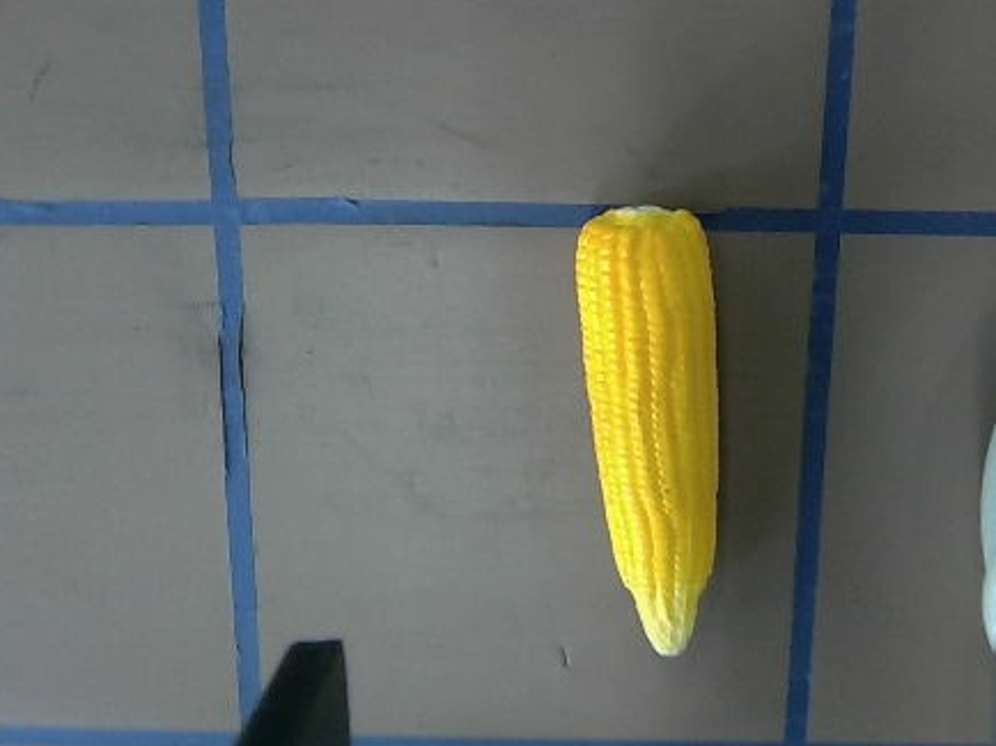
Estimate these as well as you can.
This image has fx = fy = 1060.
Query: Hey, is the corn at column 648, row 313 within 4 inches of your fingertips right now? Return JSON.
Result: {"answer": false}
